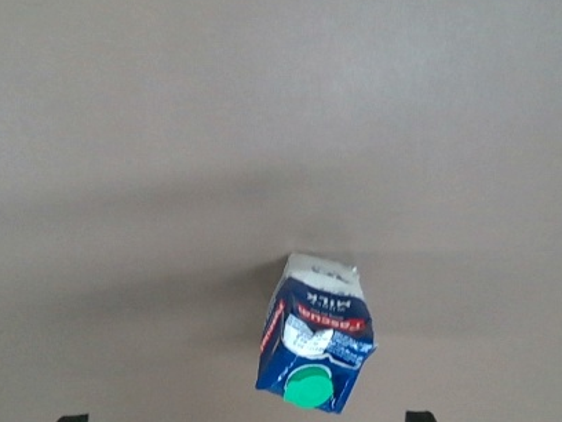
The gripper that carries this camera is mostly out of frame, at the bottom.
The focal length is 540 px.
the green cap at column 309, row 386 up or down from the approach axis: down
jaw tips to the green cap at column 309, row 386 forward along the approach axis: 210 millimeters
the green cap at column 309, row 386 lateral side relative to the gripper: right
